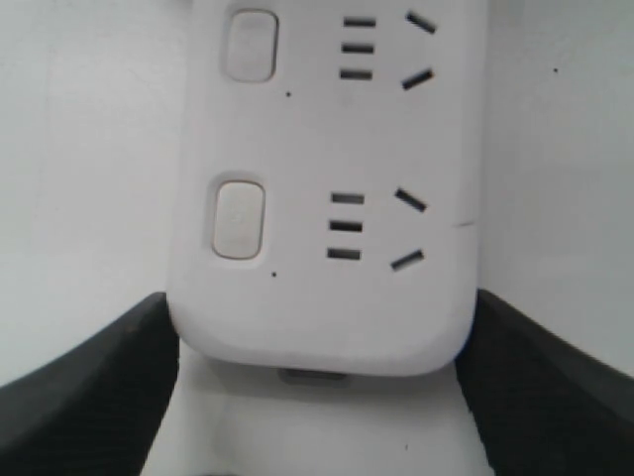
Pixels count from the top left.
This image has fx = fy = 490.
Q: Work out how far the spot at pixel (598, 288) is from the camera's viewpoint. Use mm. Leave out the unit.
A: 134
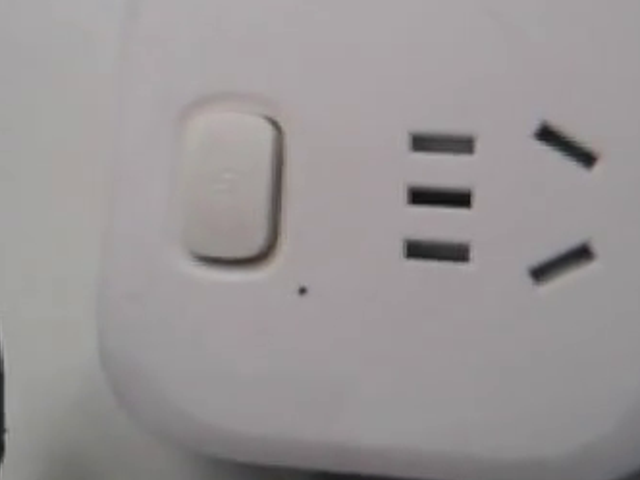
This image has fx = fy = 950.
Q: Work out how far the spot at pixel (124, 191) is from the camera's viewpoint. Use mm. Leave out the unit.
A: 117
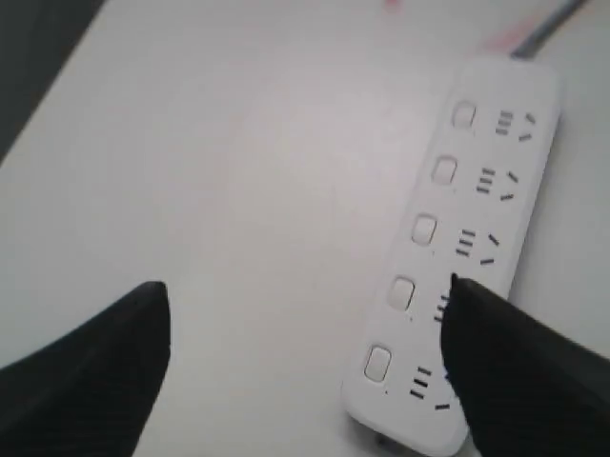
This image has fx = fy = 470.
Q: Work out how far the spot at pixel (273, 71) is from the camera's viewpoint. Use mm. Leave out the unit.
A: 411
